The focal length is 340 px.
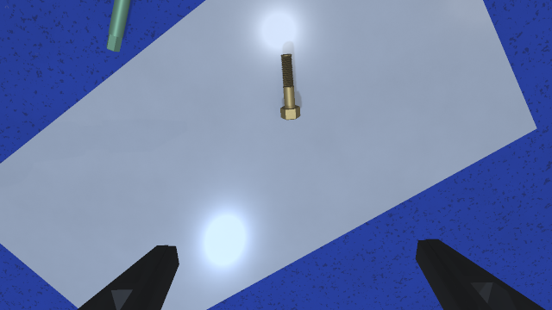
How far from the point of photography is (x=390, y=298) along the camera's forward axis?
1.074ft

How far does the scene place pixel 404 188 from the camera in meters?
0.28

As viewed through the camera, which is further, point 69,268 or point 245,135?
point 69,268

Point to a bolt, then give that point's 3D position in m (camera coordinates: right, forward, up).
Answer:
(288,90), at (0.009, 0.242, 0.045)

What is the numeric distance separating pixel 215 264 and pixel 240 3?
0.718 feet

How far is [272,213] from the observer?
0.957 feet

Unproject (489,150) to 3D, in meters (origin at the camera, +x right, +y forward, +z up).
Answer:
(0.167, 0.270, 0.004)

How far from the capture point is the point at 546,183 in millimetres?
281

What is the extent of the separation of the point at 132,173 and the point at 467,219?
0.925 feet

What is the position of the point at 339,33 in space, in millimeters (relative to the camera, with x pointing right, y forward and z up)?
(44, 237, 84)

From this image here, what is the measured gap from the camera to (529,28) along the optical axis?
23.6cm

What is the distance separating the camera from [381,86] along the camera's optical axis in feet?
0.82

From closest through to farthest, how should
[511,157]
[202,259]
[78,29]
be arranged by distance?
[78,29], [511,157], [202,259]

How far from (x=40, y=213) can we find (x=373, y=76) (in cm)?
29.3

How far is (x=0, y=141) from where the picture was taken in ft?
0.88

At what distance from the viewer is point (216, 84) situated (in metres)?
0.25

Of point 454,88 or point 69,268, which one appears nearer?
point 454,88

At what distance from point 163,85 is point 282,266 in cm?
18.6
